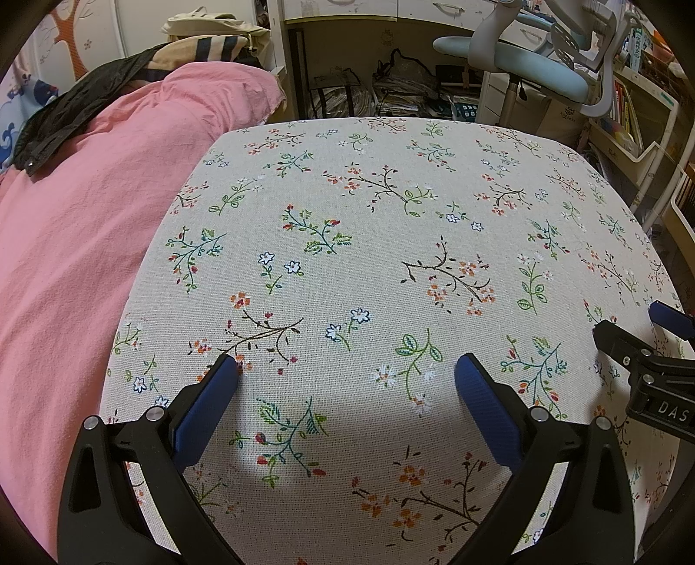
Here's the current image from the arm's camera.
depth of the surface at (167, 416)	6.0 cm
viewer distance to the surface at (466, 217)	16.9 cm
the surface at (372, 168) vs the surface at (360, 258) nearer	the surface at (360, 258)
